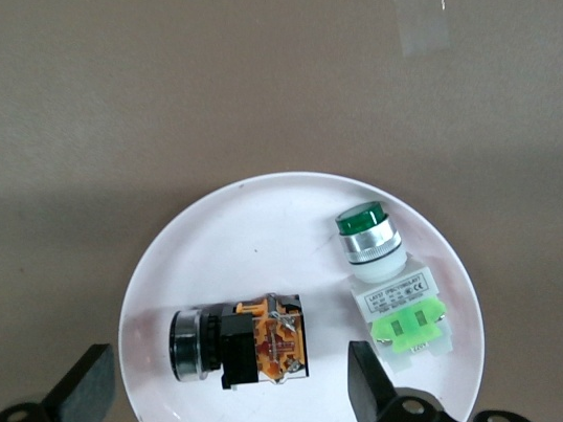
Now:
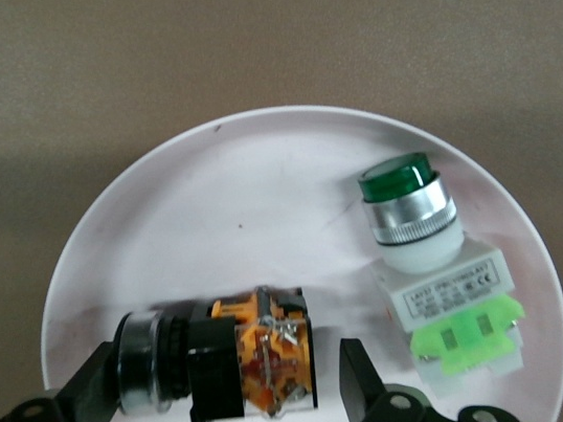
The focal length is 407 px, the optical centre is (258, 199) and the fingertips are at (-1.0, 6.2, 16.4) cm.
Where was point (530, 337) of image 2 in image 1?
[455, 327]
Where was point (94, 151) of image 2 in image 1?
[154, 196]
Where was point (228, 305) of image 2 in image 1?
[247, 306]
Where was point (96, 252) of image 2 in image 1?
[157, 268]
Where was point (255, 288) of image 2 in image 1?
[266, 294]
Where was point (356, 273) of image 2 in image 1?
[336, 284]
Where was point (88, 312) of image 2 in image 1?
[150, 311]
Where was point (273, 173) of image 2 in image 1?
[278, 214]
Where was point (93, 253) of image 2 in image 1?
[155, 269]
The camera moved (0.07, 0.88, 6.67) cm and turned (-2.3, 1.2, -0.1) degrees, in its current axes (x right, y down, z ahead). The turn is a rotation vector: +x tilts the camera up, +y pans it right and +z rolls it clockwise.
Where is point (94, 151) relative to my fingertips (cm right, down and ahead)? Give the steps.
Match in image 1: (154, 196)
Lens distortion: small
Corrected for the turn = (154, 196) rotated by (2.3, -1.2, 0.1) degrees = (145, 179)
Parallax in x = 145 - 94 = 51 px
Pixels from centre = 145 - 258 = -113 px
Depth = (focal length · move right - pixels from centre · move ahead) / parallax = (407 · 0.07 - (-113) · 6.67) / 51 = (28.49 - (-753.71)) / 51 = 782.2 / 51 = 15.3 cm
Right of the camera = (x - centre x) · depth / focal length = (94 - 258) · 15.3 / 407 = -6.2 cm
Down from the camera = (y - centre y) · depth / focal length = (151 - 199) · 15.3 / 407 = -1.8 cm
Offset = (right, down, depth) - fingertips = (-6.2, -1.8, 15.3) - (-1.0, 6.2, 16.4) = (-5.2, -8.0, -1.1) cm
Would closing now pinch that exact spot? no
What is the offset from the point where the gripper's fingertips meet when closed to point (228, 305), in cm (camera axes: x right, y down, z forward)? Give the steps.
Match in image 1: (247, 306)
Lens distortion: small
Corrected for the turn = (247, 306) rotated by (2.3, -1.2, 0.1) degrees = (238, 289)
Parallax in y = 289 - 305 = -16 px
Pixels from centre = 289 - 199 = 90 px
Depth = (focal length · move down - pixels from centre · move ahead) / parallax = (407 · 0.88 - 90 · 6.67) / (-16) = (358.16 - 600.3) / (-16) = -242.14 / (-16) = 15.1 cm
Right of the camera = (x - centre x) · depth / focal length = (228 - 258) · 15.1 / 407 = -1.1 cm
Down from the camera = (y - centre y) · depth / focal length = (305 - 199) · 15.1 / 407 = 3.9 cm
Offset = (right, down, depth) - fingertips = (-1.1, 3.9, 15.1) - (-1.0, 6.2, 16.4) = (-0.1, -2.3, -1.3) cm
Would closing now pinch that exact spot? no
